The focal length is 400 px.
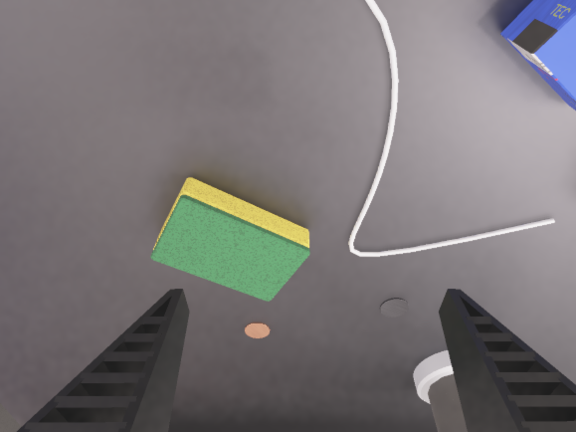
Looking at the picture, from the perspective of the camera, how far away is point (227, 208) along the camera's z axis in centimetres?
26.6

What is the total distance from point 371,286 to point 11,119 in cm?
28.6

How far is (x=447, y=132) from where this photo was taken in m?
0.250

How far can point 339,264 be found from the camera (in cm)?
32.5

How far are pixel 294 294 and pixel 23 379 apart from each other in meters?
0.329

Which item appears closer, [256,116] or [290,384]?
[256,116]

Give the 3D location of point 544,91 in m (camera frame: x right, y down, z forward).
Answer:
(0.153, -0.074, 0.232)

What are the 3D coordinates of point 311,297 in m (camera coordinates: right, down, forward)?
(0.021, 0.072, 0.351)

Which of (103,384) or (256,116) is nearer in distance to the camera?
(103,384)

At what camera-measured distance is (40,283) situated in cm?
34.0

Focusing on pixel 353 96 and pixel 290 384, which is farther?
pixel 290 384

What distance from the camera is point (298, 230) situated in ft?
0.957

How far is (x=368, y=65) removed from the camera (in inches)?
8.82

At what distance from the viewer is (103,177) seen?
0.895ft

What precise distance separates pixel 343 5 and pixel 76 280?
29.6 cm

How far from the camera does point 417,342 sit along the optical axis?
39.5 centimetres

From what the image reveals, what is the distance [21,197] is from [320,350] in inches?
11.59
